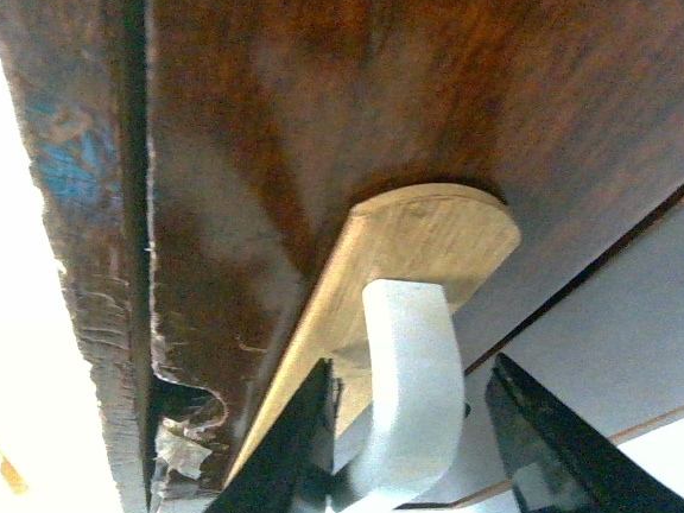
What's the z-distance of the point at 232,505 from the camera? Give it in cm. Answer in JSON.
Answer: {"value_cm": 6.2}
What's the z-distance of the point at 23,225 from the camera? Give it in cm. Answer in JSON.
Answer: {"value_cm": 8.0}
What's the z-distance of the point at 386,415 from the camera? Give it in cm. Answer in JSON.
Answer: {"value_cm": 7.2}
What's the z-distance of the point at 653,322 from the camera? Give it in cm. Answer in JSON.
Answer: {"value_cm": 11.3}
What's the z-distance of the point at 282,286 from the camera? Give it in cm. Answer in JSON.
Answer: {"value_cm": 8.5}
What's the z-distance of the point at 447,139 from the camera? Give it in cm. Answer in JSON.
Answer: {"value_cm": 6.1}
